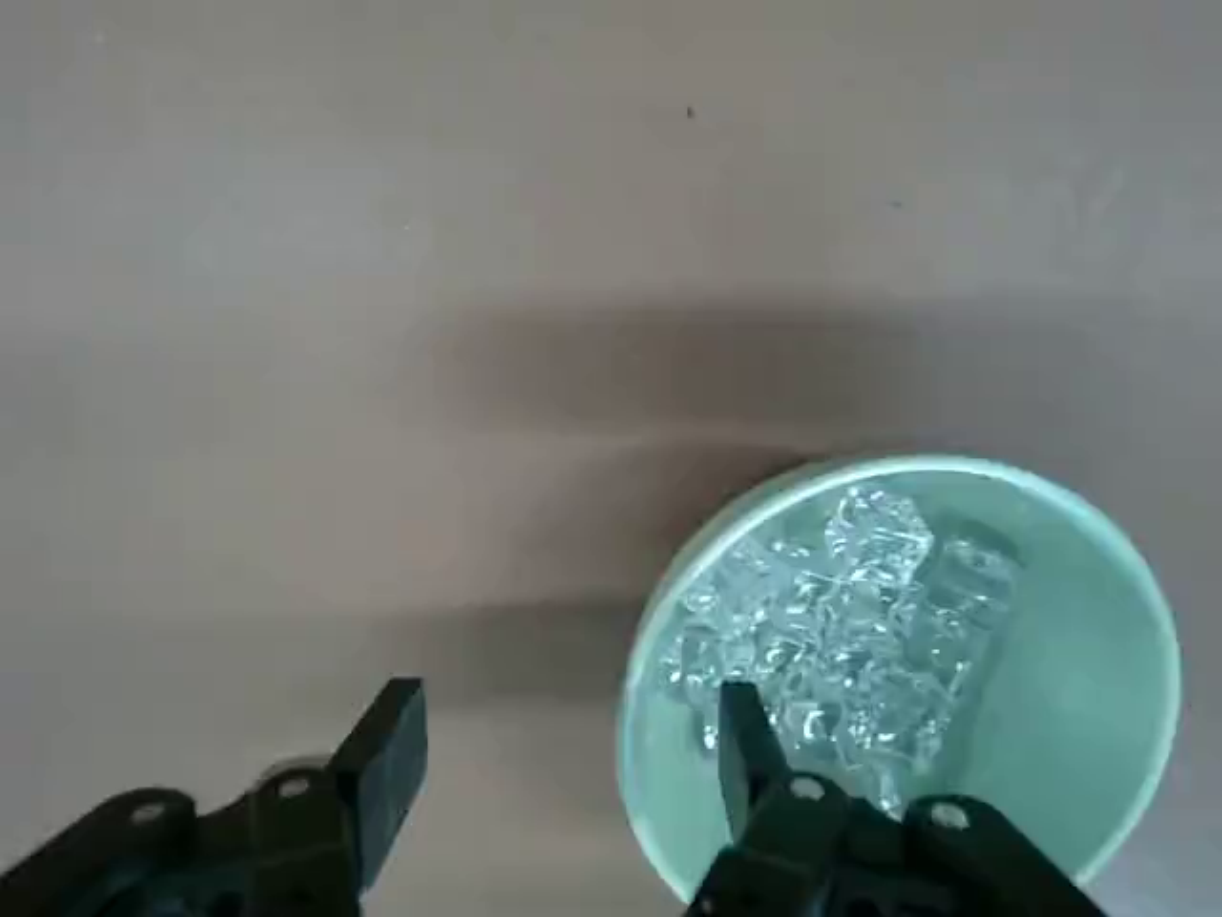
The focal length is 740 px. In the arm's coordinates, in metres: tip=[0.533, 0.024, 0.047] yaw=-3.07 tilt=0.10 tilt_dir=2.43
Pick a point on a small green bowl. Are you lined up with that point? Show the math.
Small green bowl: pixel (1079, 660)
Where the gripper would land: (574, 618)
Offset right in the picture: about 0.118 m
Offset up in the picture: about 0.002 m
Picture right, in the arm's axes = (cos(yaw), sin(yaw)) = (cos(-3.07), sin(-3.07)) = (-0.997, -0.072)
Picture up, in the arm's axes = (-sin(yaw), cos(yaw)) = (0.072, -0.997)
Move = offset right * picture right + offset up * picture up = 0.118 * (-0.997, -0.072) + 0.002 * (0.072, -0.997) = (-0.118, -0.010) m
New position = tip + move = (0.533, 0.024) + (-0.118, -0.010) = (0.415, 0.014) m
Length of the move = sqrt((-0.118)^2 + (-0.010)^2) = 0.118 m
Lined up (within 0.02 m)? 0.118 >= 0.02, so no
